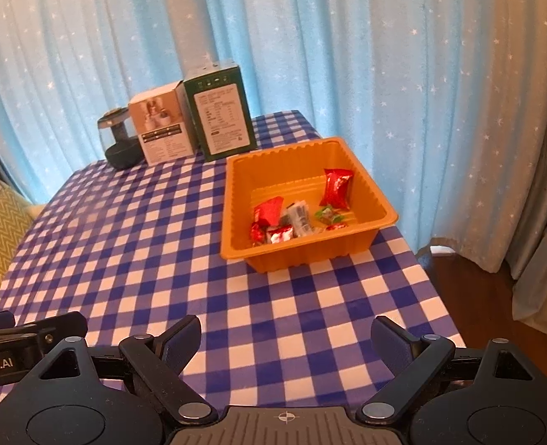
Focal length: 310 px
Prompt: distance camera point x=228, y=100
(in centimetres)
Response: That's 64.4 centimetres.

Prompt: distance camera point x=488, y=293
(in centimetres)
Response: That's 109.6 centimetres.

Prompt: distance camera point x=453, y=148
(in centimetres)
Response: That's 97.5 centimetres.

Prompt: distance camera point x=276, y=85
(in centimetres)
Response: That's 89.1 centimetres.

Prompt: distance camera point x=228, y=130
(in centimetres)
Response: That's 68.3 centimetres.

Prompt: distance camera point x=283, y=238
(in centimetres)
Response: That's 40.4 centimetres.

